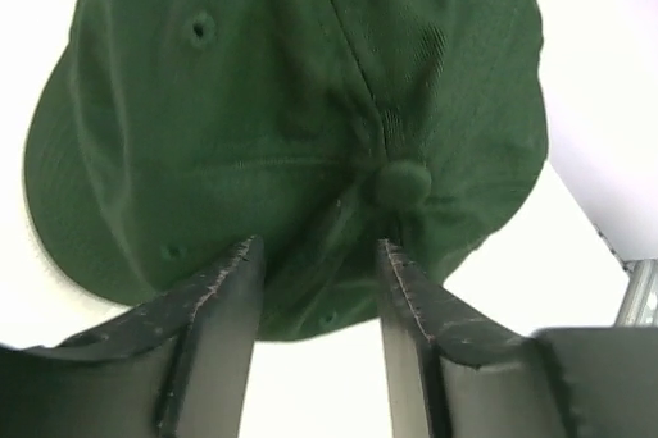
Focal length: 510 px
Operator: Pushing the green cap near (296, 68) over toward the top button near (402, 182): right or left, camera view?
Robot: Right
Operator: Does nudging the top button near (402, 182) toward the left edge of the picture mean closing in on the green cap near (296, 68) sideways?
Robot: Yes
